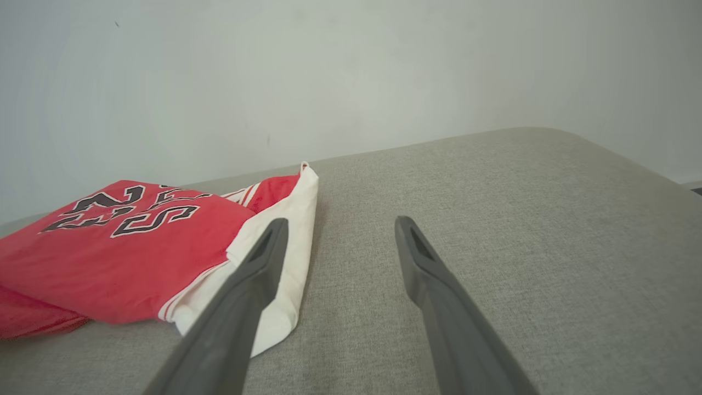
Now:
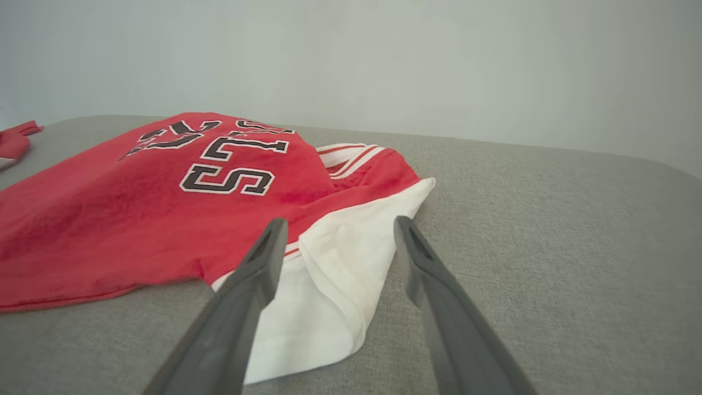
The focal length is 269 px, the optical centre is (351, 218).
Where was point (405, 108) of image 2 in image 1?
[307, 138]
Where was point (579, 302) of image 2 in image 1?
hidden
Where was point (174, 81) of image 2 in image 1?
[79, 166]
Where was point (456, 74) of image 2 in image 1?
[342, 97]
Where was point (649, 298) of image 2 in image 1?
[492, 261]
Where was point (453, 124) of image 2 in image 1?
[355, 141]
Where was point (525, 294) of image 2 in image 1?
[378, 291]
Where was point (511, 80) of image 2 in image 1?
[390, 90]
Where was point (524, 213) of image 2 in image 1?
[388, 213]
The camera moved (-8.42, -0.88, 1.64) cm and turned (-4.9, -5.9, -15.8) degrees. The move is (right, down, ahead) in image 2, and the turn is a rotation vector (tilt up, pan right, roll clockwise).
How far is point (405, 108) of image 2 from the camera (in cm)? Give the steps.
In image 1: (307, 138)
Lens distortion: small
With the camera's turn undone = (307, 138) rotated by (4.9, 5.9, 15.8) degrees = (361, 108)
Parallax in x = 361 − 405 = -44 px
Pixels from centre = 361 − 351 = 10 px
Depth = (focal length × move right − pixels from centre × move ahead) ÷ parallax = (269 × (-8.42) − 10 × 1.64) ÷ (-44) = (-2264.98 − 16.4) ÷ (-44) = -2281.38 ÷ (-44) = 51.8 cm
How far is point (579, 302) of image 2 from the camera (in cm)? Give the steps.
In image 1: hidden, so can't triangulate
Depth by eye ≈ 16.1 cm
